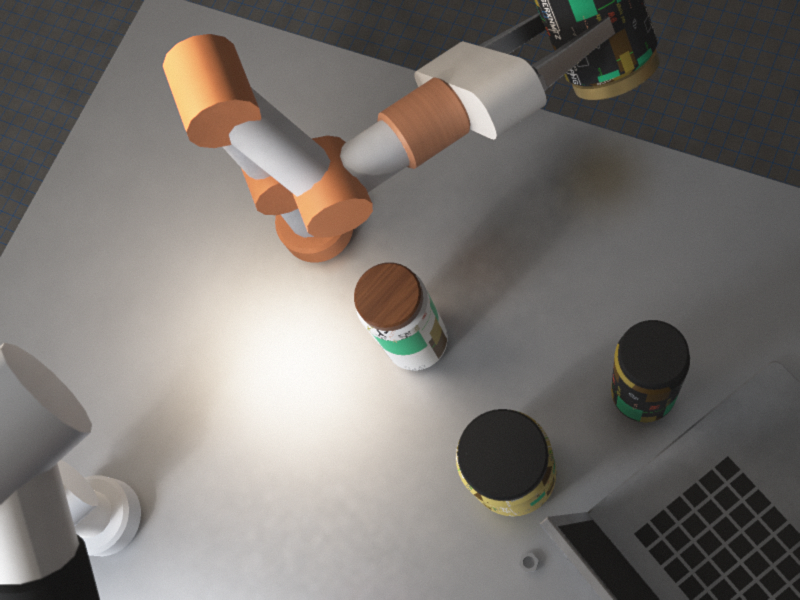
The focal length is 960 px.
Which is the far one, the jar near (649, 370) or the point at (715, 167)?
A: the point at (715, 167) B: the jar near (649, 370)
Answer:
A: the point at (715, 167)
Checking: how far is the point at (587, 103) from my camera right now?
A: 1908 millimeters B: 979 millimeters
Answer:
A: 1908 millimeters
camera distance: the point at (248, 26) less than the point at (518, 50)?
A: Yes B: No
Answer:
A: Yes
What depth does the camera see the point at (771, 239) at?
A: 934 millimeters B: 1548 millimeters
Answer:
A: 934 millimeters
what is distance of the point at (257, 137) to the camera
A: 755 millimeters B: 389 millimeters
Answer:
A: 755 millimeters
